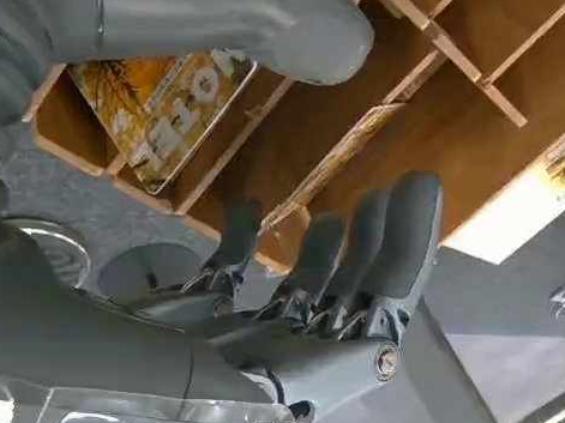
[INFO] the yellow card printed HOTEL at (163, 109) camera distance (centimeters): 16
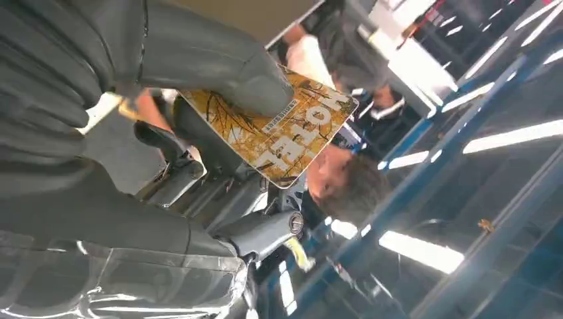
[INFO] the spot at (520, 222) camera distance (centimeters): 197
